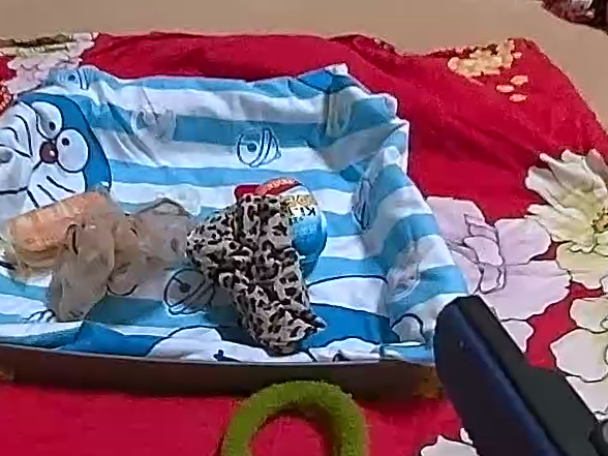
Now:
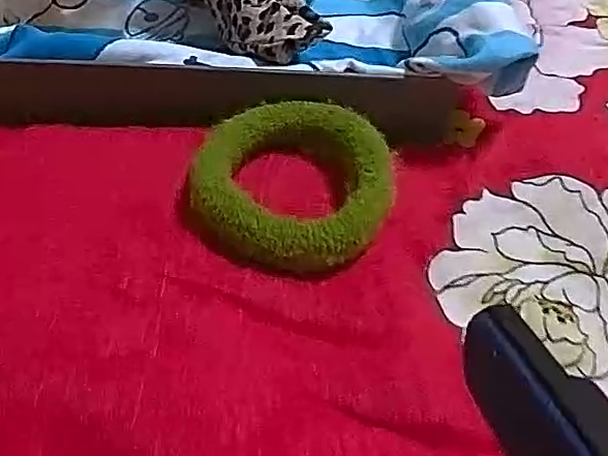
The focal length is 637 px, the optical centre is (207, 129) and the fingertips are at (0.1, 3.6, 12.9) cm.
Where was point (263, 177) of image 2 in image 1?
[274, 440]
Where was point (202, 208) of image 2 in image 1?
out of view
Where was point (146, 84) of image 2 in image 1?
[185, 373]
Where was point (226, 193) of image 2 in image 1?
out of view
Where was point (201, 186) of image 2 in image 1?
out of view
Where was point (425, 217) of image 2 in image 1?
out of view
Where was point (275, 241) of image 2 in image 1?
out of view
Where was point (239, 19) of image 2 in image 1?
[254, 318]
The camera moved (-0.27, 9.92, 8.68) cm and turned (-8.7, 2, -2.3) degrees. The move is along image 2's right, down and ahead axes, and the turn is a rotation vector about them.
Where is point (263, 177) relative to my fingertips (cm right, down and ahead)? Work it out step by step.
In image 1: (274, 440)
Lens distortion: too large to triangulate
Depth by eye ≈ 24.6 cm
Right of the camera = (x − centre x) × depth ÷ focal length = (263 − 207) × 24.6 ÷ 637 = 2.2 cm
Down from the camera = (y − centre y) × depth ÷ focal length = (177 − 129) × 24.6 ÷ 637 = 1.9 cm
Offset = (right, down, depth) − fingertips = (2.2, 1.9, 24.6) − (0.1, 3.6, 12.9) = (2.1, -1.7, 11.7) cm
Between the fingers? no
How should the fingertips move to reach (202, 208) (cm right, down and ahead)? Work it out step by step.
In image 1: out of view, so can't triangulate
Depth by eye ≈ 21.7 cm
Right of the camera = (x − centre x) × depth ÷ focal length = (202 − 207) × 21.7 ÷ 637 = -0.2 cm
Down from the camera = (y − centre y) × depth ÷ focal length = (208 − 129) × 21.7 ÷ 637 = 2.7 cm
Offset = (right, down, depth) − fingertips = (-0.2, 2.7, 21.7) − (0.1, 3.6, 12.9) = (-0.3, -0.9, 8.8) cm
Between the fingers? no
